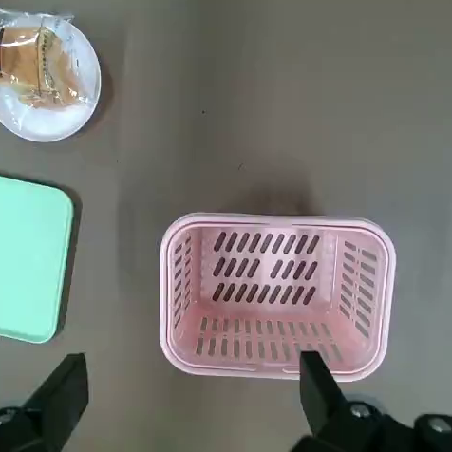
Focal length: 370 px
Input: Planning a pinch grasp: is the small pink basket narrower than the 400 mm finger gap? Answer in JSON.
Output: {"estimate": true}
